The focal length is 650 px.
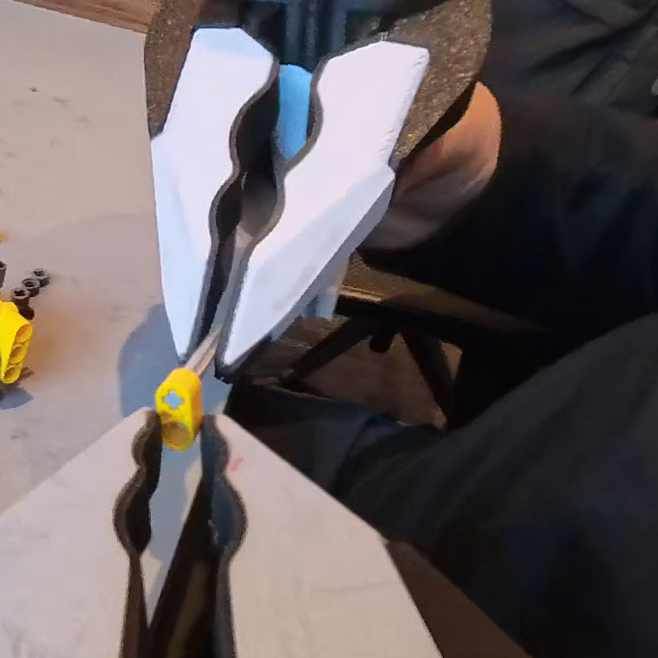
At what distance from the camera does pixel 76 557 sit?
0.267 ft

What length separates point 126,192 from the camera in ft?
1.12

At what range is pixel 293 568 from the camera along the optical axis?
0.283ft

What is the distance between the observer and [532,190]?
32.8 centimetres

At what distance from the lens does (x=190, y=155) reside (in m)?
0.18

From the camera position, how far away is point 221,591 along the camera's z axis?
8.1 centimetres

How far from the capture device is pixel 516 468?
20.9cm

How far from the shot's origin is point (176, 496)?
20.2 cm

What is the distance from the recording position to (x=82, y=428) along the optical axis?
212mm
